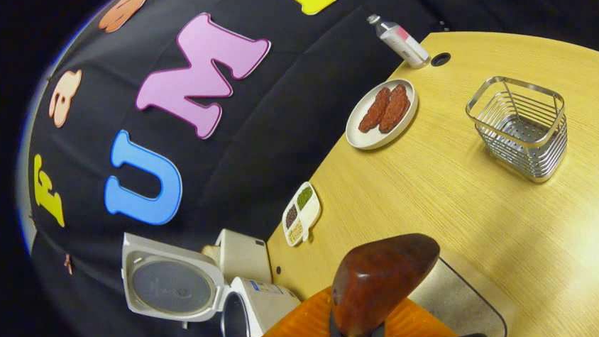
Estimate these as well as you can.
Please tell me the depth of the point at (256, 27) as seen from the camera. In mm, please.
Around 545 mm
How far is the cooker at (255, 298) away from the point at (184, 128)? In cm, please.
Around 54.8 cm
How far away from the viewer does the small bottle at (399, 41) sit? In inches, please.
Around 16.0 in
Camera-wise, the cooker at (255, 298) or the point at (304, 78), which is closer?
The cooker at (255, 298)
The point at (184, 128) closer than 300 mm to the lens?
No
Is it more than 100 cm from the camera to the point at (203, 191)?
No
